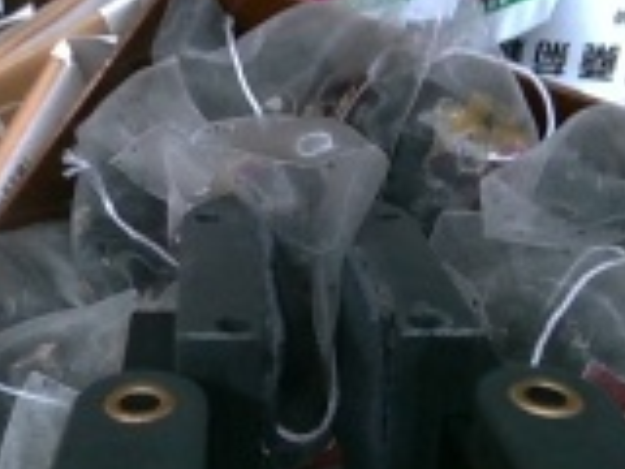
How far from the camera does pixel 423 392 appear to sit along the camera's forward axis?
0.08m

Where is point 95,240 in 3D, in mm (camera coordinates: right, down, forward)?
(-37, 1, 142)

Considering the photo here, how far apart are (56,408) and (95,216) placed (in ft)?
0.16

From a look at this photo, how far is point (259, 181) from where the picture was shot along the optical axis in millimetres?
103

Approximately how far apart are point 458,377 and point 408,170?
0.07 meters

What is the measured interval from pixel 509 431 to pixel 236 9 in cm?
11.4

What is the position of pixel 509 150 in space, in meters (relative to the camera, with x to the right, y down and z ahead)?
(0.031, -0.013, 0.138)

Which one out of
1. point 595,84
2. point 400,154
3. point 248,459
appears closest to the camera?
point 248,459

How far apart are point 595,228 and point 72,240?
8.4 centimetres

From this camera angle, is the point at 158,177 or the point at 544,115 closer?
the point at 158,177

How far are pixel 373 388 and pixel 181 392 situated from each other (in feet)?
0.06

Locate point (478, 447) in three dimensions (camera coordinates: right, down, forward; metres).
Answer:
(0.013, 0.017, 0.071)

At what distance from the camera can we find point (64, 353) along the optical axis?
118 mm

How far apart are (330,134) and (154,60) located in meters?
0.07

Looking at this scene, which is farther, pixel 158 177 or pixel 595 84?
pixel 595 84

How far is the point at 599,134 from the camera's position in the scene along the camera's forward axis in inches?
5.41

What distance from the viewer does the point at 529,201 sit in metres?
0.13

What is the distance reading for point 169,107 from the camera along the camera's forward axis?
135mm

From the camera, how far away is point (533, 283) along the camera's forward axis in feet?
0.42

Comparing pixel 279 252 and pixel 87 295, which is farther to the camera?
pixel 87 295

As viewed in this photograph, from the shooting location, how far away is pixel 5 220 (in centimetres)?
13.9

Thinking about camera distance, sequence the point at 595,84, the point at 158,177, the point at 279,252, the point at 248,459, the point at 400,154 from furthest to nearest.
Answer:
1. the point at 595,84
2. the point at 400,154
3. the point at 158,177
4. the point at 279,252
5. the point at 248,459

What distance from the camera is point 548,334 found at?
126mm
